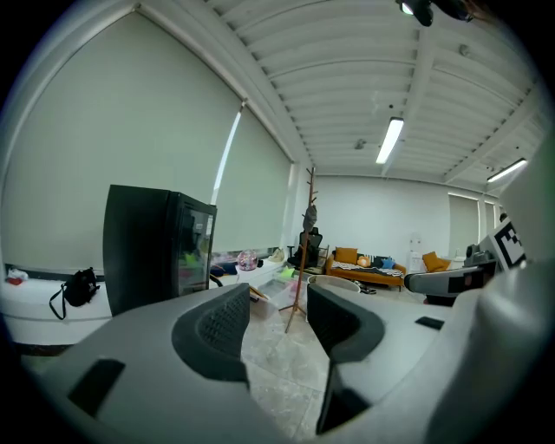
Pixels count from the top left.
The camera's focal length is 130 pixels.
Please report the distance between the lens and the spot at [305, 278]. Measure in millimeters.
2222mm
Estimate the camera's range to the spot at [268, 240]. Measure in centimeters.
234.9cm
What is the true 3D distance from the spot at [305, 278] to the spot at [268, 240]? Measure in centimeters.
97.2cm
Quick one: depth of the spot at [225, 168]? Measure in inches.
52.9in
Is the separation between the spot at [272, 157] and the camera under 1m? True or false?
False
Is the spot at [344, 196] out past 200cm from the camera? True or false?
True
